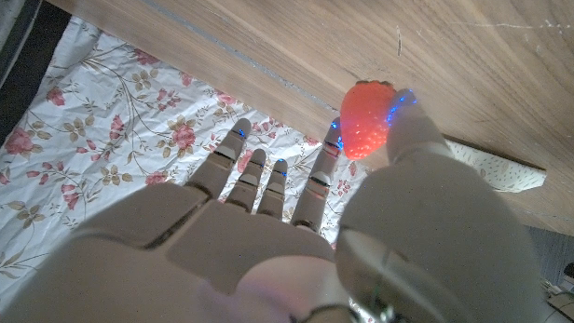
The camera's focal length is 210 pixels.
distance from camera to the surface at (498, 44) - 16.3 cm
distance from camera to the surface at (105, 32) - 48.9 cm
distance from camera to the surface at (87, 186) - 49.7 cm
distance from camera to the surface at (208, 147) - 57.3 cm
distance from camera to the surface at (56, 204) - 48.2 cm
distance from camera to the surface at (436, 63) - 20.3 cm
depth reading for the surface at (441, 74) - 21.4 cm
